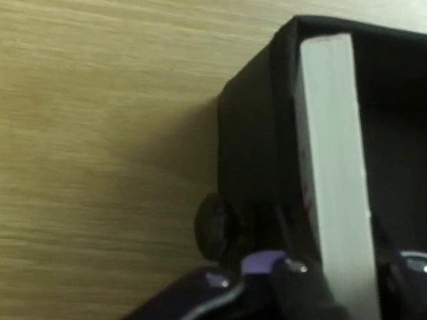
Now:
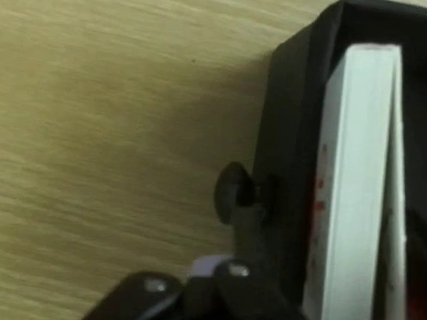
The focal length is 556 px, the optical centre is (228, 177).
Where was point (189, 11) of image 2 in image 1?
[107, 21]
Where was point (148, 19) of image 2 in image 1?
[67, 31]
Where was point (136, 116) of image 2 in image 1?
[72, 126]
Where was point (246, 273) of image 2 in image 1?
on the gripper
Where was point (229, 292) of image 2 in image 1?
on the gripper
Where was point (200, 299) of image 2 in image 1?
on the gripper
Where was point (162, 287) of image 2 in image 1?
on the gripper
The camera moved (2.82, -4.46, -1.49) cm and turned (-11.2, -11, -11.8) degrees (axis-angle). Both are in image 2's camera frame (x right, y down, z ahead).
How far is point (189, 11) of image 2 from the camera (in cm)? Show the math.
Match in image 1: (107, 21)
Lens distortion: small
With the camera's turn undone = (107, 21) rotated by (11.2, 11, 11.8) degrees = (258, -112)
Disparity in y = -112 − 11 = -123 px
Pixels from centre = -112 − 177 = -289 px
Depth = (focal length × move down − pixels from centre × move ahead) ÷ disparity = (556 × (-4.46) − (-289) × (-1.49)) ÷ (-123) = (-2479.76 − 430.61) ÷ (-123) = -2910.37 ÷ (-123) = 23.7 cm
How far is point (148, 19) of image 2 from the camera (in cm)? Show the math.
Match in image 1: (67, 31)
Lens distortion: small
With the camera's turn undone = (67, 31) rotated by (11.2, 11, 11.8) degrees = (215, -107)
Disparity in y = -107 − 19 = -126 px
Pixels from centre = -107 − 177 = -284 px
Depth = (focal length × move down − pixels from centre × move ahead) ÷ disparity = (556 × (-4.46) − (-284) × (-1.49)) ÷ (-126) = (-2479.76 − 423.16) ÷ (-126) = -2902.92 ÷ (-126) = 23.0 cm
